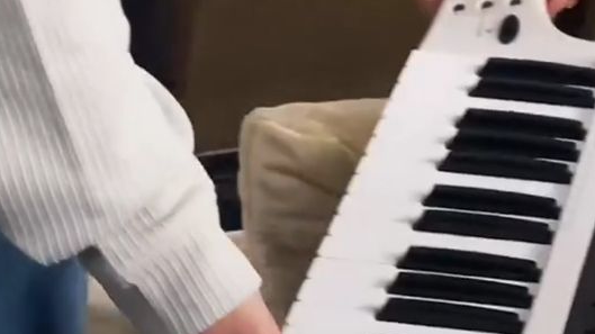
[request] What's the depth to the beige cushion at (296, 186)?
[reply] Roughly 1.73 m
